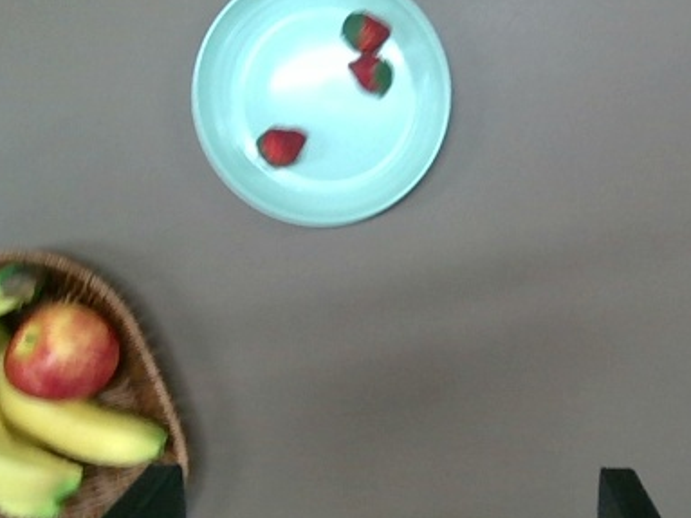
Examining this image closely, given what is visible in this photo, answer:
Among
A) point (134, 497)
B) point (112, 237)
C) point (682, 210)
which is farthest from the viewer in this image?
point (112, 237)

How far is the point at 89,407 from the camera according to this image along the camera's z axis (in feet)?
1.948

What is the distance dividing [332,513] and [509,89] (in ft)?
1.279

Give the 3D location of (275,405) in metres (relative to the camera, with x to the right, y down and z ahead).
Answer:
(-0.057, 0.122, 0.610)

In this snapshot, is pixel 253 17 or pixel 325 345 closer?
pixel 253 17

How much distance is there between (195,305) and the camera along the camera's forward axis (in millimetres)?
603

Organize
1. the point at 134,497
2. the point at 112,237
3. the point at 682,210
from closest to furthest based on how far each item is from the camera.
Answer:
the point at 134,497 → the point at 682,210 → the point at 112,237

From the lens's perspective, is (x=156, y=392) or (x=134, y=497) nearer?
(x=134, y=497)

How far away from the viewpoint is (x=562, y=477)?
59.4 cm

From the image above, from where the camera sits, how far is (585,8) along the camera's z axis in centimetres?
52.7

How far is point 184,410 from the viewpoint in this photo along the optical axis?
61.9 centimetres

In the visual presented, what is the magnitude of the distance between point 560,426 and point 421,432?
119 mm

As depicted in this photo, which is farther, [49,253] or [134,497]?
[49,253]

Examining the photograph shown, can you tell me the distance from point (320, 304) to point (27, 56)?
0.305m

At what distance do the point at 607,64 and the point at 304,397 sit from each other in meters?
0.373

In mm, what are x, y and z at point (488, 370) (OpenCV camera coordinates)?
(121, 94, 586)

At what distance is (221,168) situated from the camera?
560 mm

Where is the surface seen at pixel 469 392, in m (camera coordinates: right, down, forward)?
(0.106, 0.113, 0.590)

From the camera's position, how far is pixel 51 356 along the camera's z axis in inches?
21.94

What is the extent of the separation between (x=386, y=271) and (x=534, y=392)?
0.162 m

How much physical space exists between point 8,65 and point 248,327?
283 mm

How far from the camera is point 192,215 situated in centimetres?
59.0

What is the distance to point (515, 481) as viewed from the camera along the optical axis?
60.0cm
